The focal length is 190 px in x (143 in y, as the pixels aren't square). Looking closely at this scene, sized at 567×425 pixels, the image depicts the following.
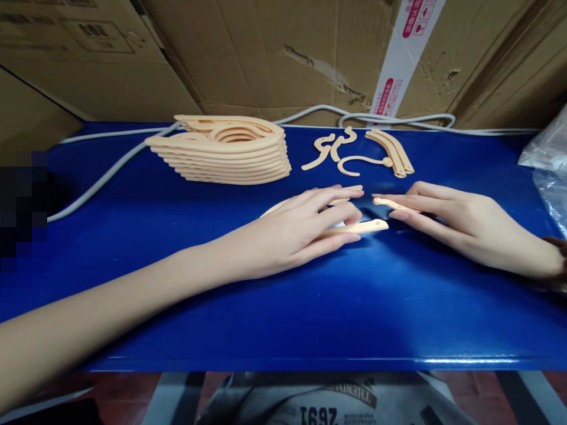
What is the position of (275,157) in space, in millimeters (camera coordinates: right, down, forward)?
(-6, -81, 217)

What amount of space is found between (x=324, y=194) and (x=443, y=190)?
11.2cm

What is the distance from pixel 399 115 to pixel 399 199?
251mm

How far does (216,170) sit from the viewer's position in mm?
242

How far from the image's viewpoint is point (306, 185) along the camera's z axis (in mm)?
255

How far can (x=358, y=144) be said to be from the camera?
0.926 feet

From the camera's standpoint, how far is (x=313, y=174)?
260 millimetres

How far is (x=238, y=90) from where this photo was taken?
30.9 cm

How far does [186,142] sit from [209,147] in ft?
0.082

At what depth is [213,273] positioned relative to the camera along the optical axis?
15.5 centimetres

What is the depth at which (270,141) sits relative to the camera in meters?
0.195

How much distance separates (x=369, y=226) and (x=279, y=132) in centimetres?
15.5

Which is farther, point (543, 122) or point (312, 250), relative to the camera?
point (543, 122)

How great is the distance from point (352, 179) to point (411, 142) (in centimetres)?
22.8

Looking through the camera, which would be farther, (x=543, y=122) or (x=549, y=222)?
(x=543, y=122)

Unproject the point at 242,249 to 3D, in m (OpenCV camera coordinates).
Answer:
(-0.029, 0.038, 0.156)

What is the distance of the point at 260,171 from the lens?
23.4 centimetres

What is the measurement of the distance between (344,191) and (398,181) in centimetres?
11.3

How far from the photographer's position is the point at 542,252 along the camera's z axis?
0.109 meters

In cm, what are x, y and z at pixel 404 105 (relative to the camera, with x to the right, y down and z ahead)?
(19.4, -23.1, 27.1)
